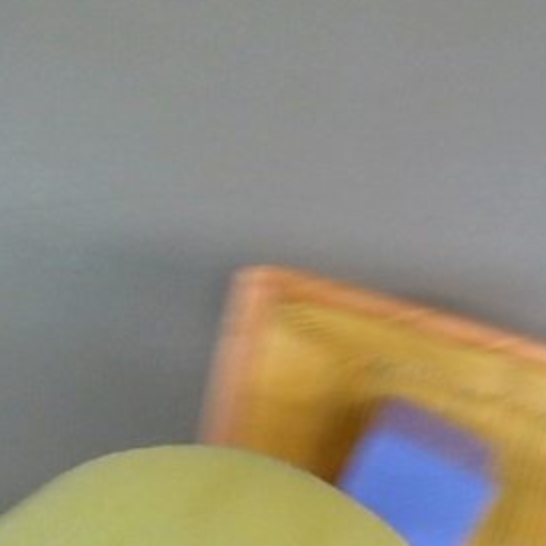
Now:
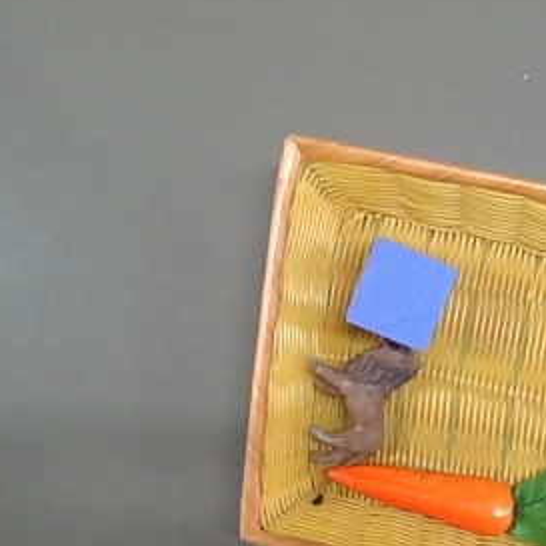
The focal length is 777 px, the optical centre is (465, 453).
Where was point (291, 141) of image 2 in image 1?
[255, 275]
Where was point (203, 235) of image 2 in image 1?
[141, 355]
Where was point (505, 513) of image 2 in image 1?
out of view
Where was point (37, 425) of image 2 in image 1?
out of view
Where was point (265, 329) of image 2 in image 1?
hidden
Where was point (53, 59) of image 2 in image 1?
out of view
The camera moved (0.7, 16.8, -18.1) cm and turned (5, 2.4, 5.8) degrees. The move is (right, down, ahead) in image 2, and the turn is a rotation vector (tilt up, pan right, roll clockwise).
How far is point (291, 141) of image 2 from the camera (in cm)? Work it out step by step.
Same point in image 1: (255, 275)
Lens distortion: small
With the camera's turn undone = (255, 275) rotated by (-5, -2.4, -5.8) degrees = (210, 367)
Shift in y = 367 - 141 = 226 px
Pixels from centre = 367 - 453 = -86 px
Depth = (focal length * move down - pixels from centre * move ahead) / shift = (777 * 16.8 - (-86) * (-18.1)) / 226 = (13053.6 - 1556.6) / 226 = 11497 / 226 = 50.9 cm
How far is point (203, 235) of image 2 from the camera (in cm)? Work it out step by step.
Same point in image 1: (141, 355)
Lens distortion: small
With the camera's turn undone = (141, 355) rotated by (-5, -2.4, -5.8) degrees = (99, 457)
Shift in y = 457 - 235 = 222 px
Pixels from centre = 457 - 453 = 4 px
Depth = (focal length * move down - pixels from centre * move ahead) / shift = (777 * 16.8 - 4 * (-18.1)) / 222 = (13053.6 - (-72.4)) / 222 = 13126 / 222 = 59.1 cm
